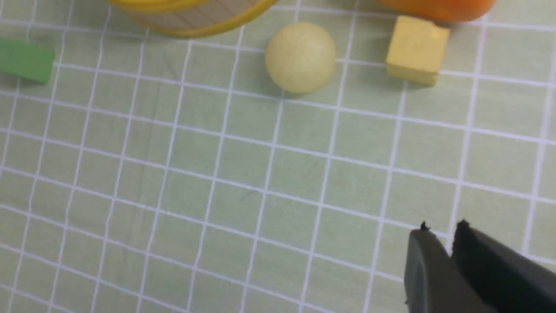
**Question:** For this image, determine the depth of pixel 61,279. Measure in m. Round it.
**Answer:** Roughly 0.39m.

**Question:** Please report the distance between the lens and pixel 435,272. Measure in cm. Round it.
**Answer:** That's 9cm.

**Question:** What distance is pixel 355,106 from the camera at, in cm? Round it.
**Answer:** 31cm.

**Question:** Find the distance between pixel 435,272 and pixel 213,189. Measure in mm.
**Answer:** The distance is about 275mm.

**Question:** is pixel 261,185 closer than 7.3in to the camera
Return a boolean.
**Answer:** False

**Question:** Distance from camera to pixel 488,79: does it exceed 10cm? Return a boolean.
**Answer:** True

